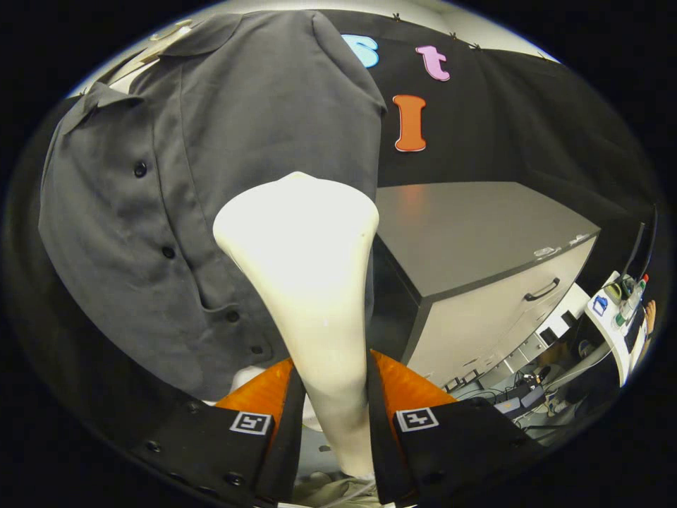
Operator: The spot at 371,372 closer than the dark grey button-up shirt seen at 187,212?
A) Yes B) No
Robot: A
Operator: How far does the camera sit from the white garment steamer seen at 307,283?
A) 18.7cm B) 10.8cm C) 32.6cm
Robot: B
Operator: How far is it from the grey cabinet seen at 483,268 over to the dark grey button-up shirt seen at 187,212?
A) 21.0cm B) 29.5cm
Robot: B
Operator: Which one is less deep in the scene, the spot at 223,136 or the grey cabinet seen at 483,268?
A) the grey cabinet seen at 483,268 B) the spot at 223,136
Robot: B
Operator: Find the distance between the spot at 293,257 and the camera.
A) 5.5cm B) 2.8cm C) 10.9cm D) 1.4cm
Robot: C
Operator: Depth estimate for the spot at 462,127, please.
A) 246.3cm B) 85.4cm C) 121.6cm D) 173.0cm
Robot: B
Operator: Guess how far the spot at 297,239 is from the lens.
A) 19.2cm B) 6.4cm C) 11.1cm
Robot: C
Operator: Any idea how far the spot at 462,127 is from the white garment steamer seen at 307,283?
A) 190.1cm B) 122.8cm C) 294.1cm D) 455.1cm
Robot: B
